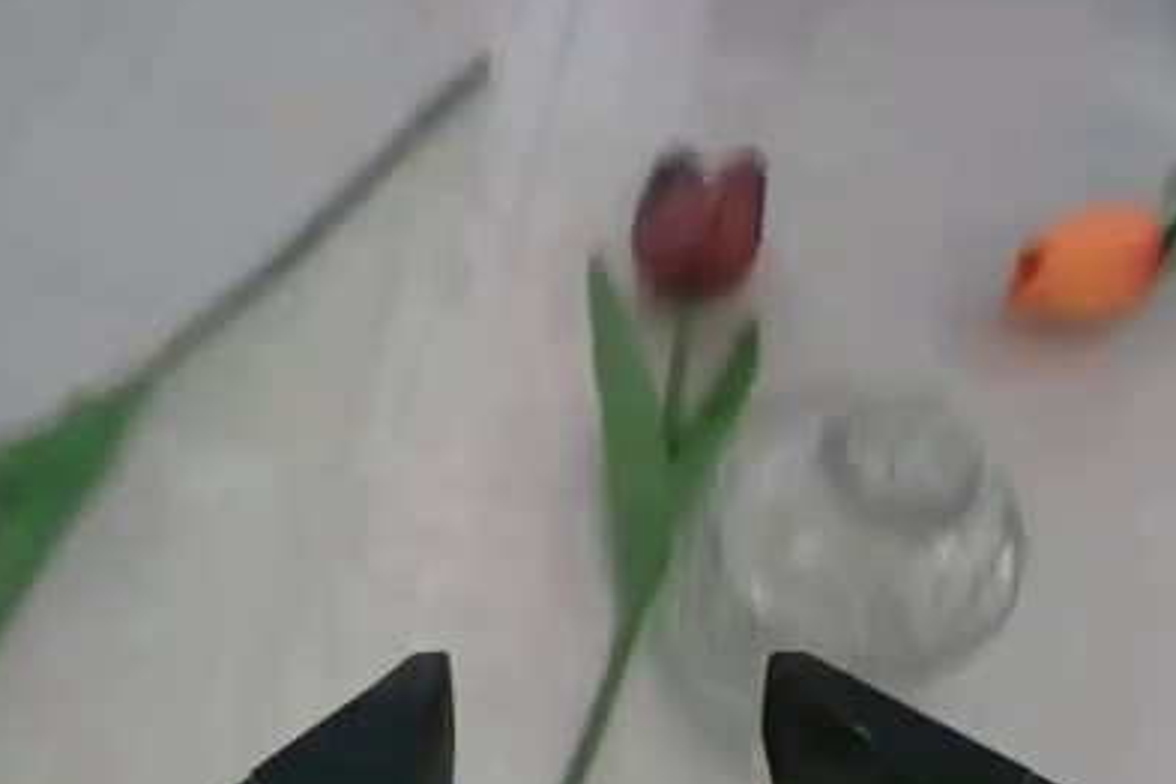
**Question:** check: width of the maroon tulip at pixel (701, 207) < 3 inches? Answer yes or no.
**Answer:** Yes.

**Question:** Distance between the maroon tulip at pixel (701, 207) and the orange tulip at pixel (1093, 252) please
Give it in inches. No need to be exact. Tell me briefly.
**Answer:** Around 5 inches, point to point.

